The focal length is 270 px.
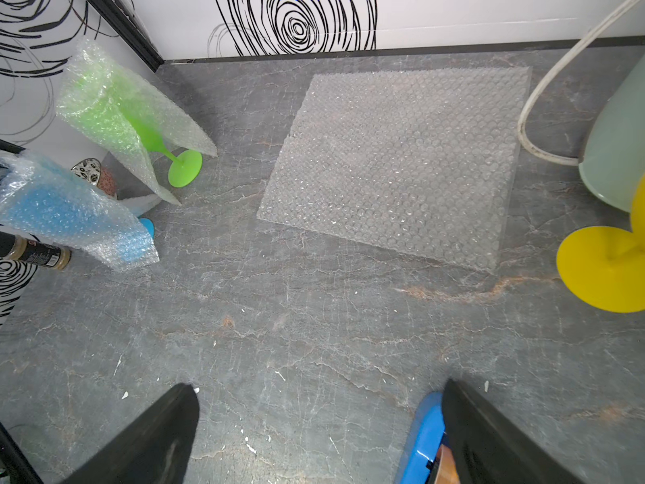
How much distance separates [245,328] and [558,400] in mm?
318

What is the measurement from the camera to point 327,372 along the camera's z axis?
0.966 feet

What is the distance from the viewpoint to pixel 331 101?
427 mm

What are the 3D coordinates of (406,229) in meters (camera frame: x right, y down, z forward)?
(0.098, -0.013, 0.317)

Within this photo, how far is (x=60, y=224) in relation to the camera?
341 millimetres

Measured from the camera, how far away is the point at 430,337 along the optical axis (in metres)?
0.274

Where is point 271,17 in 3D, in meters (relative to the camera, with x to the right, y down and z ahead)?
(-0.095, -0.386, 0.497)

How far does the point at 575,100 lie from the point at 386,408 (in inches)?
14.88

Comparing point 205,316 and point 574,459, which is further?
point 205,316

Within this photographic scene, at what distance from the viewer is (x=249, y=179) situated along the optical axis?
42.8 centimetres

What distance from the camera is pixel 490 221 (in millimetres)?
294

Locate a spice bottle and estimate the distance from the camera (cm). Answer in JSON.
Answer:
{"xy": [23, 251], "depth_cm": 44.6}

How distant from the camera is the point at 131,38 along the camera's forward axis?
62.8cm

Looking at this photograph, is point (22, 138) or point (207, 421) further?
point (22, 138)

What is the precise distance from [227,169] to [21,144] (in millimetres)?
450

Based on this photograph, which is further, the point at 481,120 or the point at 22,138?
the point at 22,138

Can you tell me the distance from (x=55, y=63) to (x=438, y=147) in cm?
75.7

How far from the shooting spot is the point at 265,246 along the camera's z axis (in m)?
0.375
